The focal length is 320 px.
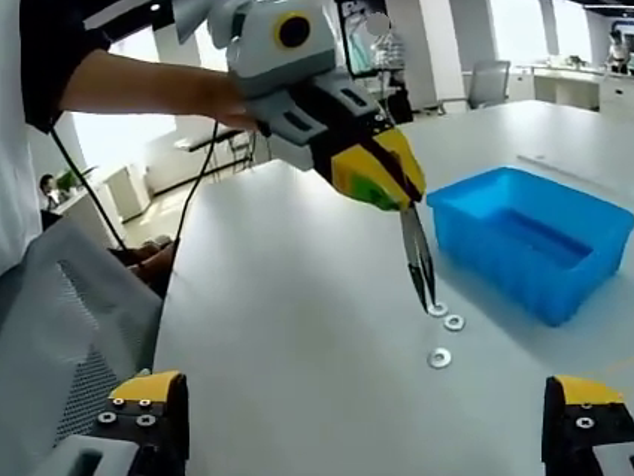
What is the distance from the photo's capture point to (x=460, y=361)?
176 millimetres

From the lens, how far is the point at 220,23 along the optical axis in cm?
17.5

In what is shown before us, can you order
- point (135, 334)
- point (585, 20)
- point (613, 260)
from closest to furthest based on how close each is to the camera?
point (613, 260), point (135, 334), point (585, 20)

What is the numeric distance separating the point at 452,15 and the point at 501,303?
4.336m

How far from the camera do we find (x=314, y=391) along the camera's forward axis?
19.1 cm

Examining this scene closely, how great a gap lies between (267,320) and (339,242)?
0.416 ft

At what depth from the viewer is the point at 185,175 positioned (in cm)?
428.1

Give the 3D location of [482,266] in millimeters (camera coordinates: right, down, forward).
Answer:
(135, 24, 233)

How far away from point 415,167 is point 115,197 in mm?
4397

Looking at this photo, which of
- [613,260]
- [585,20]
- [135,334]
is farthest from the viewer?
[585,20]

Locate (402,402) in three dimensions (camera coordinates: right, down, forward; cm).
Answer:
(4.8, 9.9, 16.6)

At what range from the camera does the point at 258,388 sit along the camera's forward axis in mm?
205

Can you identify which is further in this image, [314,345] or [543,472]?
[314,345]

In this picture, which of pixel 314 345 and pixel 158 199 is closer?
pixel 314 345

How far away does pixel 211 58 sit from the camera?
11.658 ft

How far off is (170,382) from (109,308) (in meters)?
0.235

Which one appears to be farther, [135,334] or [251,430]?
[135,334]

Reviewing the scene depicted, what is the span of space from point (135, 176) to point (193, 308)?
14.092ft

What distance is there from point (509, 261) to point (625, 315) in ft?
0.359

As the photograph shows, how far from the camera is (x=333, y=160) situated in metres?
0.173

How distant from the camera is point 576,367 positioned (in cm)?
13.4

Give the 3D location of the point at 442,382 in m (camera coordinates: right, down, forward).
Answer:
(0.074, 0.090, 0.168)

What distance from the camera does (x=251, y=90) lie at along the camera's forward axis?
0.652ft
